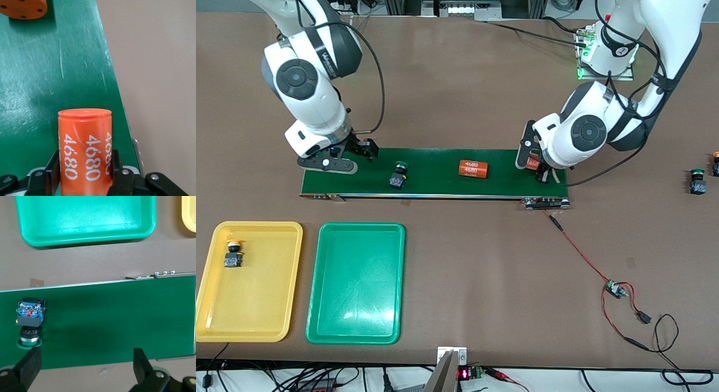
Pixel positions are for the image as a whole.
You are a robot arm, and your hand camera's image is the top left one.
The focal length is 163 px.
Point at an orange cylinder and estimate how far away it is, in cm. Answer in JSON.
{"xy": [86, 152], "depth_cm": 11.8}
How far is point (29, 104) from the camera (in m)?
0.16
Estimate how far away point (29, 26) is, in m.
0.16
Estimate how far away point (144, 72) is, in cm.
27.1
